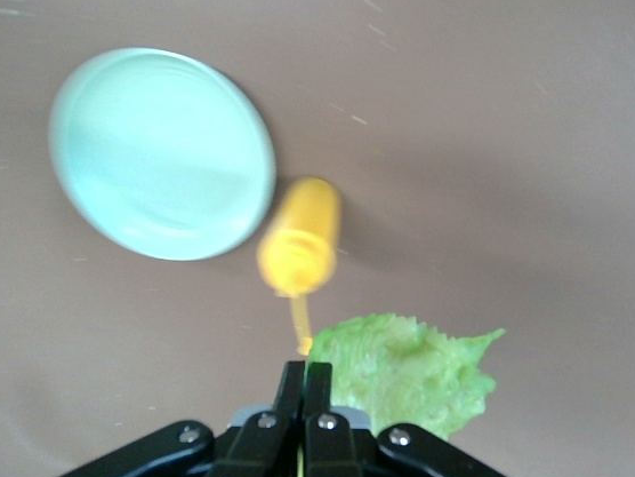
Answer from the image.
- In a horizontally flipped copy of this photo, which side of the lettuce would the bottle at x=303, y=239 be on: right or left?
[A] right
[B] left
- [A] right
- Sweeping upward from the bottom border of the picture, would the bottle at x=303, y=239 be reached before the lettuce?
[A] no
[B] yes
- [A] no
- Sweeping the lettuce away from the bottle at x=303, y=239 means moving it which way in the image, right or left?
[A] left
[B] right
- [B] right
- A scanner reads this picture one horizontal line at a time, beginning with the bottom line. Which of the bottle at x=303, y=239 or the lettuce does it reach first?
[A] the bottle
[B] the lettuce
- [B] the lettuce
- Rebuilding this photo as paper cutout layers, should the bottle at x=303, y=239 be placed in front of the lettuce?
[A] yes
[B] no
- [B] no
